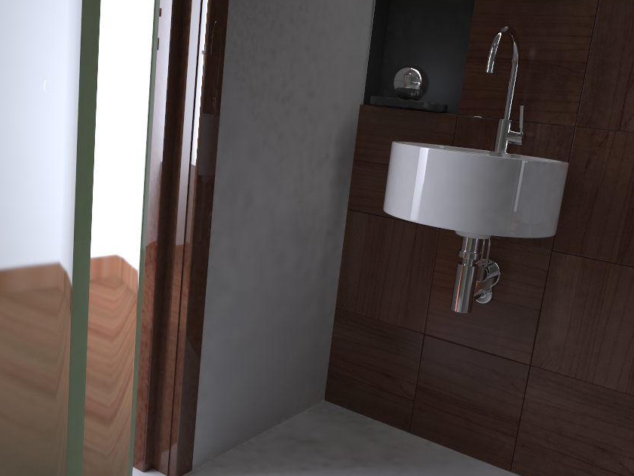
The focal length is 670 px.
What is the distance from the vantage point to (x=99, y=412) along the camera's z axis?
1.33 feet

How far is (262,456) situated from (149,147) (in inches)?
60.2

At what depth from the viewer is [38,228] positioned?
13.7 inches

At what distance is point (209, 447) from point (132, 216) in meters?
1.45

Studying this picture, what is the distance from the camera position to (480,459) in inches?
74.2

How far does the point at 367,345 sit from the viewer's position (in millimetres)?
2067

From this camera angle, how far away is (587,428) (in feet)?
5.61

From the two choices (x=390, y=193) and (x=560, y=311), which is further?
(x=560, y=311)

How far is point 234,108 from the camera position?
156 centimetres

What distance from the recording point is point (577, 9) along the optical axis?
64.6 inches

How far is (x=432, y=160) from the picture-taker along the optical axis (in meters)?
1.45

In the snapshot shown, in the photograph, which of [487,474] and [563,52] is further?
[487,474]

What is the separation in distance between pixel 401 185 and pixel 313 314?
2.11 feet

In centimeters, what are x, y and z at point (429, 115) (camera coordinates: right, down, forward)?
(32, -34, 188)

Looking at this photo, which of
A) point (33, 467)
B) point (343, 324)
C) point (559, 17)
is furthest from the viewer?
point (343, 324)

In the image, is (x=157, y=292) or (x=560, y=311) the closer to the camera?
(x=157, y=292)

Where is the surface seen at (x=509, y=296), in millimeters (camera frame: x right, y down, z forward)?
(522, 159, 1795)

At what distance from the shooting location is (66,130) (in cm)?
35

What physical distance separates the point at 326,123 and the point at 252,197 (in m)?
0.35

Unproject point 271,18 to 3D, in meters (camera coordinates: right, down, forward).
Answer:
(-0.11, -0.52, 1.60)

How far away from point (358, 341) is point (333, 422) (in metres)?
0.26

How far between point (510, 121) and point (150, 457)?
1.24 metres

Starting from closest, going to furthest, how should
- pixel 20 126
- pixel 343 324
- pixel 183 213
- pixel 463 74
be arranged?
pixel 20 126 → pixel 183 213 → pixel 463 74 → pixel 343 324
